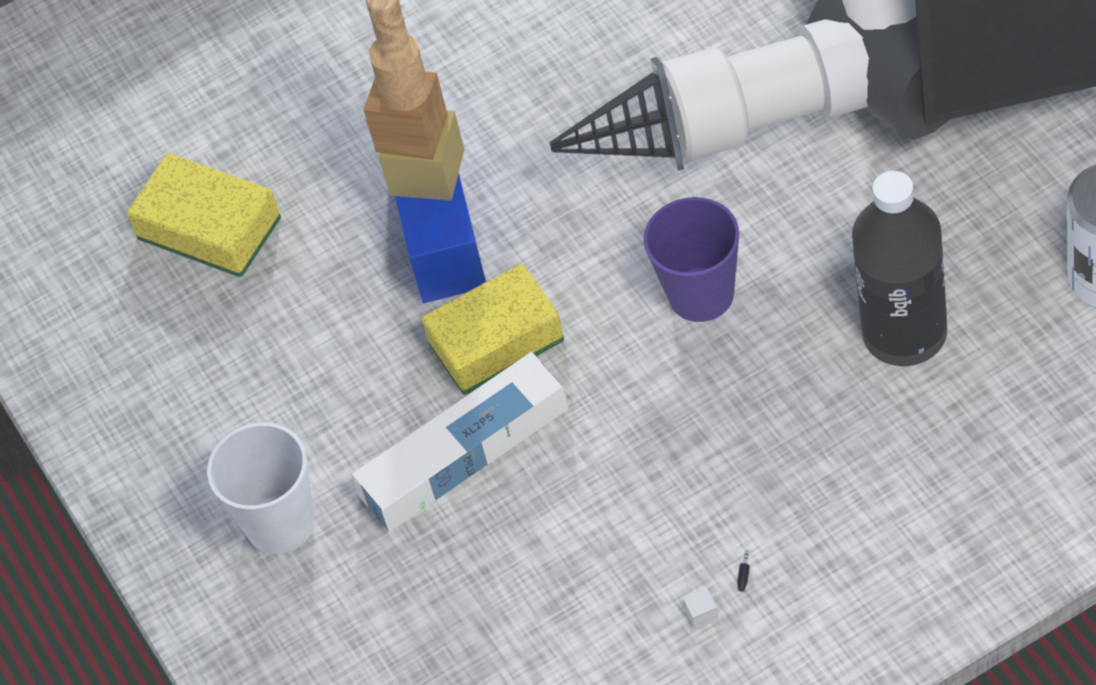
Q1. Could you work out the distance between the spot at pixel <135, 434> and the box at <460, 441> (feet)? Tell me briefly.
A1. About 0.9 ft, straight-line.

Q2. Say the depth of the cylinder at <389, 28>. (Unit: feet) Tell me briefly.
A2. The depth is 8.4 ft.

Q3. need distance the block at <408, 125> to the cylinder at <389, 28>
(Unit: feet) Tell me briefly.
A3. It comes to 0.3 ft.

Q4. How far back from the lens is the bottle at <900, 274> (feet)? Tell me briefly.
A4. 8.3 ft, roughly.

Q5. The block at <408, 125> is how far from the camera (feet)? Tell me briefly.
A5. The camera is 8.6 ft from the block at <408, 125>.

Q6. Can you estimate how far the bottle at <900, 274> is from the spot at pixel <559, 175> (feet)? Tell me briefly.
A6. I'd say 1.2 ft.

